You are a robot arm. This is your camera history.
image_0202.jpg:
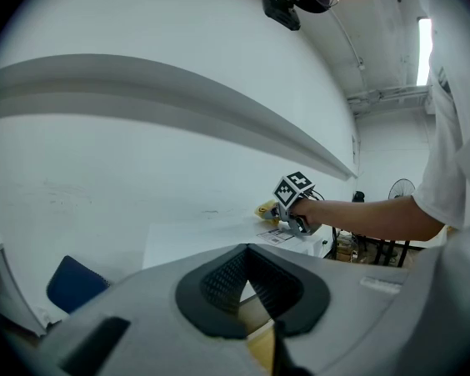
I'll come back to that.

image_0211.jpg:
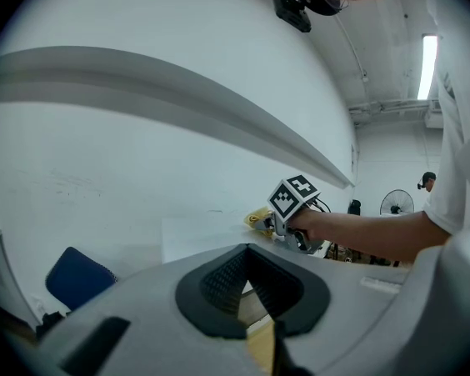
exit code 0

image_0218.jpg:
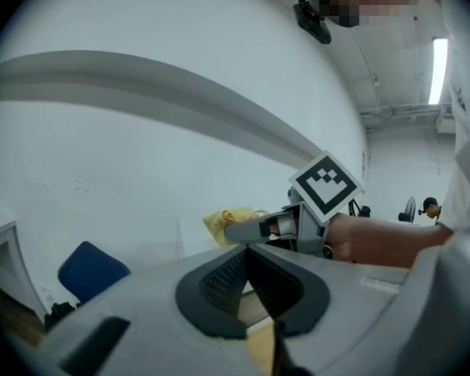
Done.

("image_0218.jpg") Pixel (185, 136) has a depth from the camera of fifty-one centimetres.
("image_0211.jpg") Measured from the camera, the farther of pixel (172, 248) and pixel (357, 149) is pixel (357, 149).
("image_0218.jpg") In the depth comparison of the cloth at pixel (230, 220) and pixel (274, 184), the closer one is the cloth at pixel (230, 220).
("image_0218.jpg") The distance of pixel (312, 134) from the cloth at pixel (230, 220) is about eighty-one centimetres.
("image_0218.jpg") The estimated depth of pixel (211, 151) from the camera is fifty-eight centimetres.
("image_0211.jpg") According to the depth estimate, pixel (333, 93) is one hundred nine centimetres from the camera.
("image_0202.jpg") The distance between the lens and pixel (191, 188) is fifty-three centimetres.
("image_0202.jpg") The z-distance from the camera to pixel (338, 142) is one hundred four centimetres.
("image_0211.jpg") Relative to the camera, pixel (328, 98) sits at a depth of ninety-seven centimetres.
